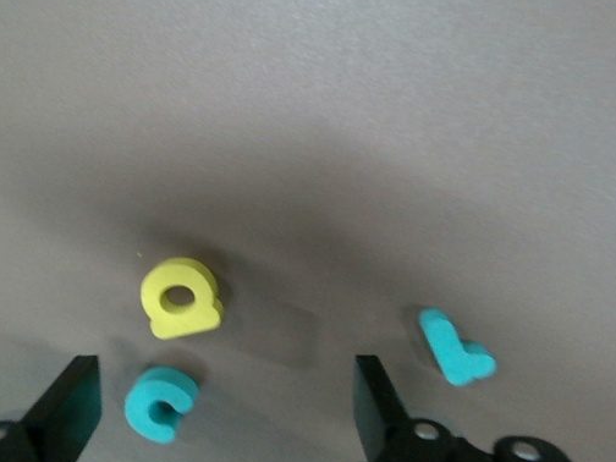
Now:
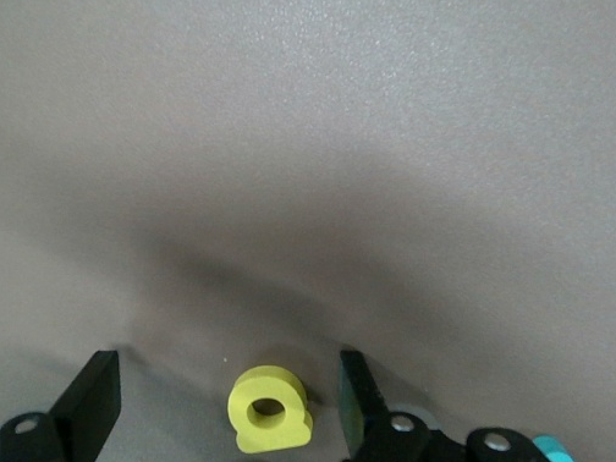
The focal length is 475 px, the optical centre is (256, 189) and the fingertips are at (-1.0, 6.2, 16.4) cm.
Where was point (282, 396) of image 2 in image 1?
[192, 283]
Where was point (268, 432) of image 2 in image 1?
[180, 317]
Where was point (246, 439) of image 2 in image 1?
[159, 324]
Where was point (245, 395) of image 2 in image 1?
[156, 284]
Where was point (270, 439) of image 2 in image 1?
[182, 324]
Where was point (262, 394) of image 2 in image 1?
[172, 281]
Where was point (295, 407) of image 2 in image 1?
[203, 292]
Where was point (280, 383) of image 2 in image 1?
[189, 270]
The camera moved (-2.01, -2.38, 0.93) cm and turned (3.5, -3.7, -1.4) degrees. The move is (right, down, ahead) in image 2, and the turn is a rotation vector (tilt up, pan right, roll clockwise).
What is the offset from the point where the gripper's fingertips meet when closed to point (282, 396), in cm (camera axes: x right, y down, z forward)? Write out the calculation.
Same point in image 1: (192, 283)
Lens distortion: small
With the camera's turn undone = (192, 283) rotated by (-3.5, 3.7, 1.4) degrees = (220, 312)
Shift in y = 312 - 396 = -84 px
Pixels from centre = 312 - 189 = 123 px
Depth = (focal length · move down - pixels from centre · move ahead) / shift = (475 · (-2.38) - 123 · 0.93) / (-84) = (-1130.5 - 114.39) / (-84) = -1244.89 / (-84) = 14.8 cm
Right of the camera = (x - centre x) · depth / focal length = (282 - 256) · 14.8 / 475 = 0.8 cm
Down from the camera = (y - centre y) · depth / focal length = (396 - 189) · 14.8 / 475 = 6.4 cm
Offset = (right, down, depth) - fingertips = (0.8, 6.4, 14.8) - (-1.0, 6.2, 16.4) = (1.8, 0.2, -1.6) cm
Between the fingers? yes
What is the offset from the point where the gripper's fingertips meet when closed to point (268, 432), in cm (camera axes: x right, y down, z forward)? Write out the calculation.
Same point in image 1: (180, 317)
Lens distortion: small
With the camera's turn undone = (180, 317) rotated by (-3.5, 3.7, 1.4) degrees = (207, 346)
Shift in y = 346 - 432 = -86 px
Pixels from centre = 346 - 189 = 157 px
Depth = (focal length · move down - pixels from centre · move ahead) / shift = (475 · (-2.38) - 157 · 0.93) / (-86) = (-1130.5 - 146.01) / (-86) = -1276.51 / (-86) = 14.8 cm
Right of the camera = (x - centre x) · depth / focal length = (268 - 256) · 14.8 / 475 = 0.4 cm
Down from the camera = (y - centre y) · depth / focal length = (432 - 189) · 14.8 / 475 = 7.6 cm
Offset = (right, down, depth) - fingertips = (0.4, 7.6, 14.8) - (-1.0, 6.2, 16.4) = (1.4, 1.4, -1.6) cm
Between the fingers? maybe
